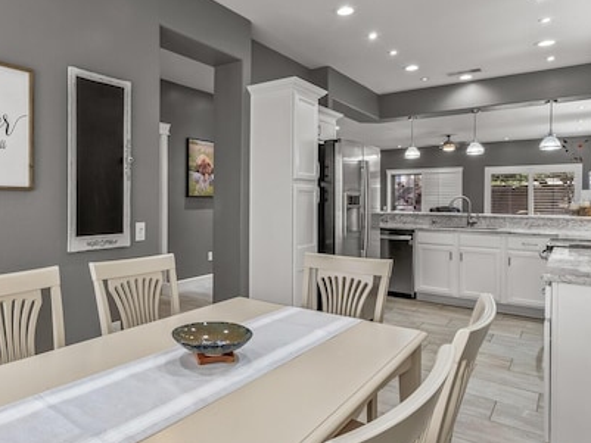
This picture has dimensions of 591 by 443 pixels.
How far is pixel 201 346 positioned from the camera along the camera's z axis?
124 centimetres

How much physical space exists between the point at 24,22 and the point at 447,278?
15.9ft

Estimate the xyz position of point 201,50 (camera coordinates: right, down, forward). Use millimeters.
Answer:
(-743, -1339, 3220)

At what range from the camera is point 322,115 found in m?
4.59

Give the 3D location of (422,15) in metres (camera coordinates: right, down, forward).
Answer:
(1.02, -1.71, 3.64)

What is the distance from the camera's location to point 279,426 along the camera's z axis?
0.97 metres

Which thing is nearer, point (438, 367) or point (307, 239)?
point (438, 367)

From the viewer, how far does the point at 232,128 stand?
12.0ft

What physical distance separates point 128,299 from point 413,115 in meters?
5.24

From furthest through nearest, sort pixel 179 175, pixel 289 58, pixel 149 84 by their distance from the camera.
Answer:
pixel 179 175, pixel 289 58, pixel 149 84

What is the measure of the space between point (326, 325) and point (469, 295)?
3.95 meters

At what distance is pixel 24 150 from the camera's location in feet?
6.39

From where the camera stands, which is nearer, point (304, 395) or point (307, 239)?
point (304, 395)

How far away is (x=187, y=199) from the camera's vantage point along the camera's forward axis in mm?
5615

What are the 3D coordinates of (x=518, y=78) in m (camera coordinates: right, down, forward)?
(2.55, -1.70, 5.40)

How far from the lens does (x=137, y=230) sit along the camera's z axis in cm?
262

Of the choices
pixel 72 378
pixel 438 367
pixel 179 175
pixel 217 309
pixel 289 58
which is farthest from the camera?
pixel 179 175

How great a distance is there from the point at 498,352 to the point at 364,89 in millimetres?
3534

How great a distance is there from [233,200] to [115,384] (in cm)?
264

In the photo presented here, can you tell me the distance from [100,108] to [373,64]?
11.2 feet

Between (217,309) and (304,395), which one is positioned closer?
(304,395)

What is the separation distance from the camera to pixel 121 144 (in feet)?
8.09

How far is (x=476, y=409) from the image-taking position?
281 cm
